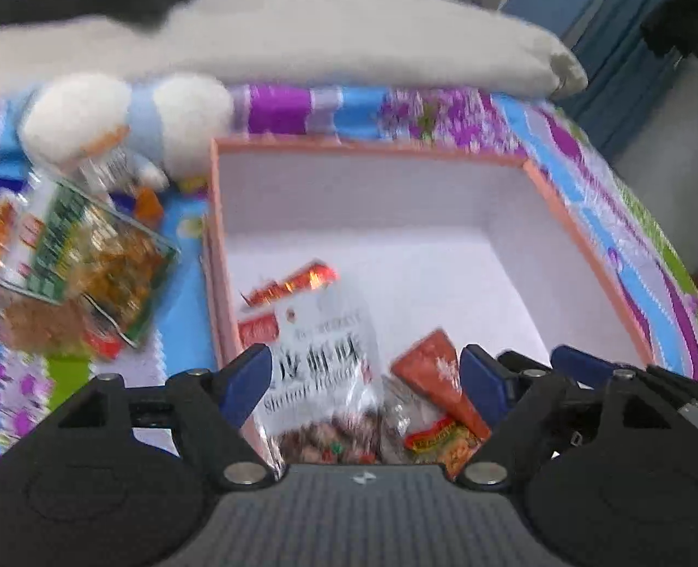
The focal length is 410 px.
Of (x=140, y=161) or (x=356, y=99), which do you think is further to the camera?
(x=356, y=99)

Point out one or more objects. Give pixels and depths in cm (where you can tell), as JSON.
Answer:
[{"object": "clear white snack bag", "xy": [324, 350]}, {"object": "open box", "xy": [367, 148], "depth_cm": 33.6}, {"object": "red packet", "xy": [438, 372], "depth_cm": 34.1}, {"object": "grey blanket", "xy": [312, 34], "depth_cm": 53.4}]

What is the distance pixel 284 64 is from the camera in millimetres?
474

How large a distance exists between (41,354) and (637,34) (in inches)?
102.46

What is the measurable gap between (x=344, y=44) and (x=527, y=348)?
493mm

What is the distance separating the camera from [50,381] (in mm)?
257

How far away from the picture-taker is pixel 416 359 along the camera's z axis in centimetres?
34.6

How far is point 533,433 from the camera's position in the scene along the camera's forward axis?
2.81 inches

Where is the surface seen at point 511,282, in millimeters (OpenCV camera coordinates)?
(192, 1, 459)

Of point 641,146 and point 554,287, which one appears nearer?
point 554,287

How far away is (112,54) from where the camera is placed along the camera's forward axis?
414 mm

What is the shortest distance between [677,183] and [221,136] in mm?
2376

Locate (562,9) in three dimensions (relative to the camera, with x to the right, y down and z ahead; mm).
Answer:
(878, -1123, 1236)

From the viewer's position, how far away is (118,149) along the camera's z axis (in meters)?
0.303

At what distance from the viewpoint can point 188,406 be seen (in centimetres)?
8.3

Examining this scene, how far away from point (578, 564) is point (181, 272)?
35.6 centimetres

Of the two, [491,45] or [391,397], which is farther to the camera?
[491,45]

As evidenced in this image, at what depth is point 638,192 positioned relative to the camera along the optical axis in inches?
75.94
